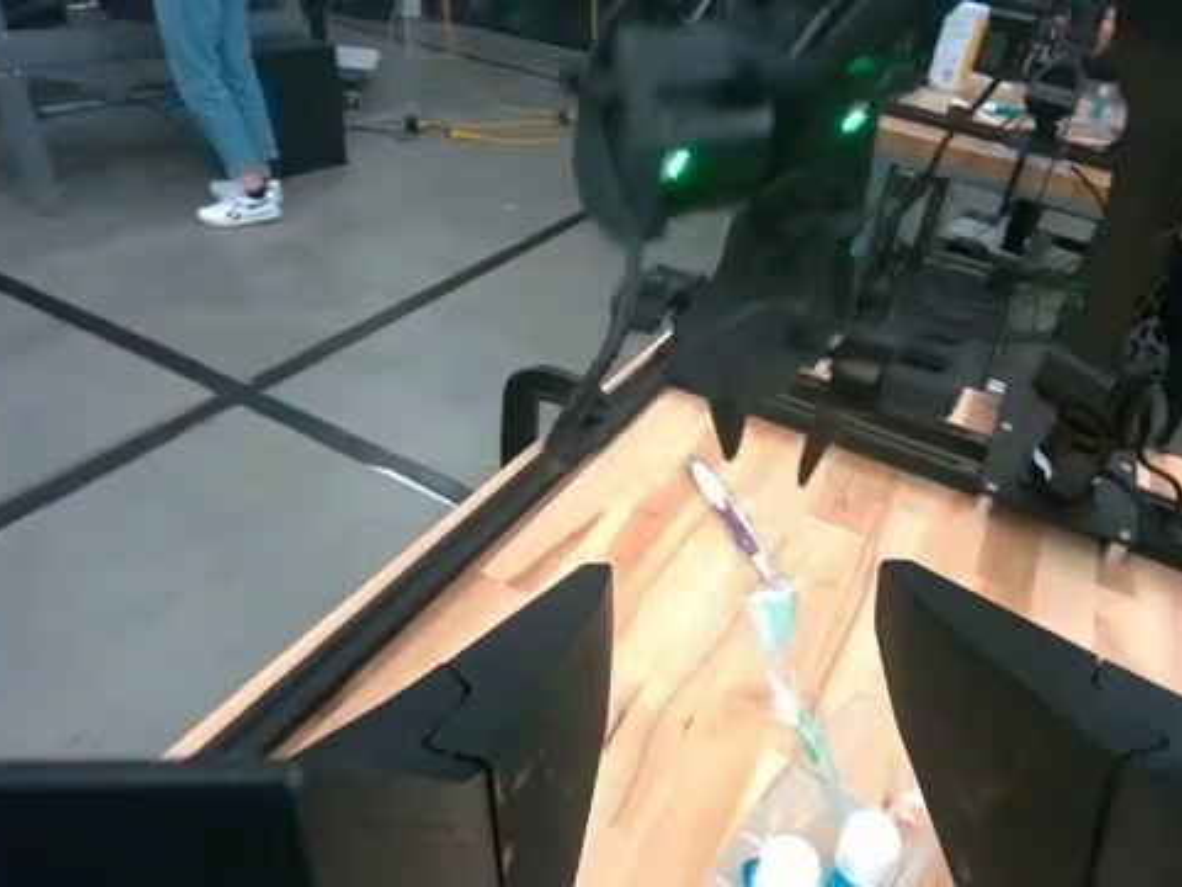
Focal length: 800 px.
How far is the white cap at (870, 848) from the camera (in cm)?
31.2
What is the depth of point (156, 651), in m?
1.48
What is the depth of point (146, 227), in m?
2.88
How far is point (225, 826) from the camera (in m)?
0.04
